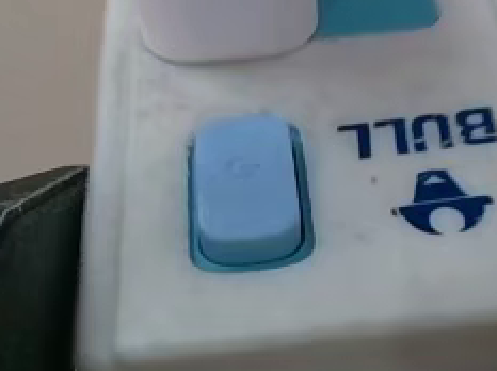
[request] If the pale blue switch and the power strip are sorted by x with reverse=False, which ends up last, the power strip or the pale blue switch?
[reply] The power strip.
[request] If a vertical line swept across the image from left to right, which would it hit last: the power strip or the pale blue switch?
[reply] The power strip.
